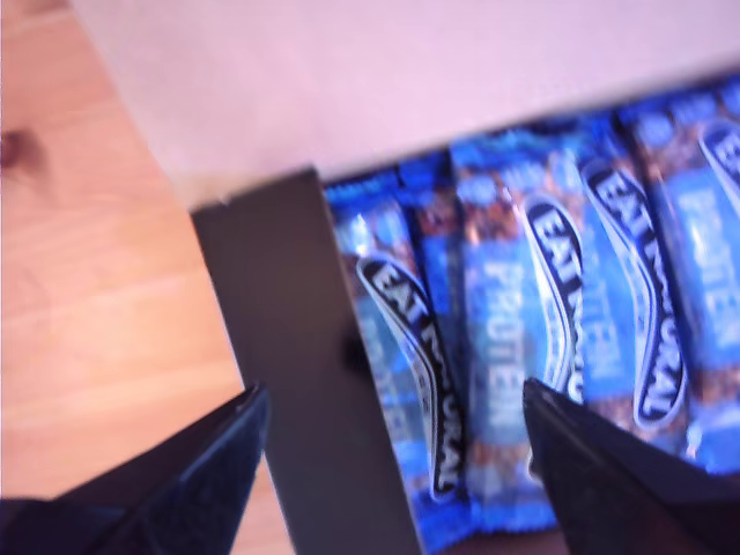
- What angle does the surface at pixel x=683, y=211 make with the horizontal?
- 5 degrees
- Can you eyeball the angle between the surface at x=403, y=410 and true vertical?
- 71 degrees
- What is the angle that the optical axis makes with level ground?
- 81 degrees
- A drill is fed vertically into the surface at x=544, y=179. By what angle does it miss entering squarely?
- 16 degrees
